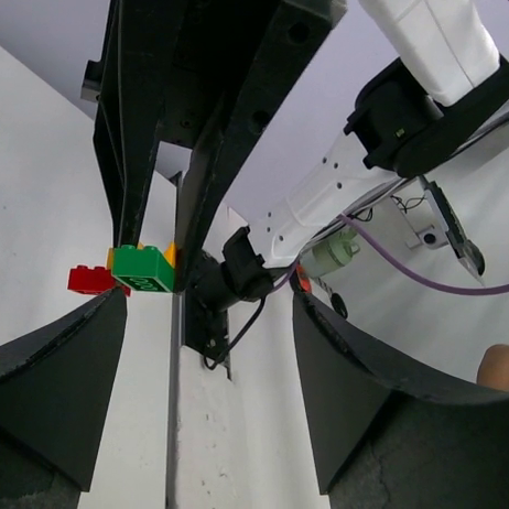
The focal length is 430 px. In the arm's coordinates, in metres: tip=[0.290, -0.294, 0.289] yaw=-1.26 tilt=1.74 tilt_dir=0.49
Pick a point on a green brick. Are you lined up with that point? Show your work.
Green brick: pixel (143, 267)
Spot straight below the gripper: left of the picture
Offset right in the picture ≈ -0.019 m (as if seen from straight overhead; perspective puts the point's pixel right of the landing spot)
Offset up in the picture ≈ 0.013 m
Picture right, in the arm's axes = (cos(yaw), sin(yaw)) = (cos(-1.26), sin(-1.26)) = (0.306, -0.952)
Picture up, in the arm's axes = (-sin(yaw), cos(yaw)) = (0.952, 0.306)
Move = offset right · picture right + offset up · picture up = -0.019 · (0.306, -0.952) + 0.013 · (0.952, 0.306) = (0.007, 0.022) m
New position = tip + move = (0.290, -0.294) + (0.007, 0.022) = (0.297, -0.272) m
Distance to move = √(0.007² + 0.022²) = 0.023 m
Lined up (within 0.02 m)? 0.023 ≥ 0.02, so no
